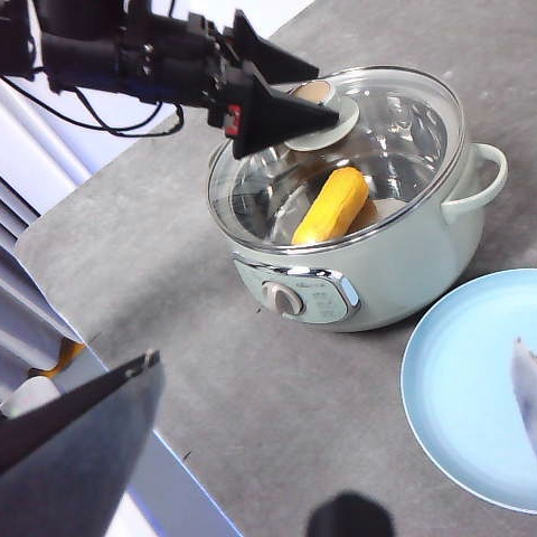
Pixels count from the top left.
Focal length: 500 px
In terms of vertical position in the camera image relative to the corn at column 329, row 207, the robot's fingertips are further down.
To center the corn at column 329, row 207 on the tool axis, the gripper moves 11 millimetres left and 50 millimetres down.
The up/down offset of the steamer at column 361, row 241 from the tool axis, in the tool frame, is 47 millimetres down.
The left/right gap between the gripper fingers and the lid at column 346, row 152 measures 5 millimetres right.
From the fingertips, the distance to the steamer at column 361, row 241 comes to 252 millimetres.
